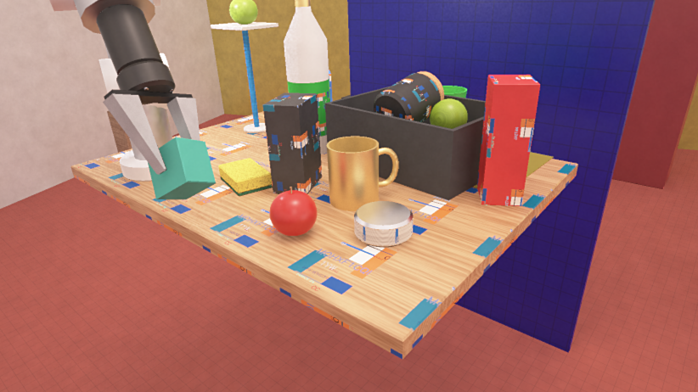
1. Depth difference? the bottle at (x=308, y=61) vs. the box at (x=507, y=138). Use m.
around 0.211m
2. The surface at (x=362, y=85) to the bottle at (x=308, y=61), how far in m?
around 0.737m
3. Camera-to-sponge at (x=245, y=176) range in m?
around 0.801m
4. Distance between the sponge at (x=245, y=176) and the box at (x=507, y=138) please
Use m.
around 0.444m
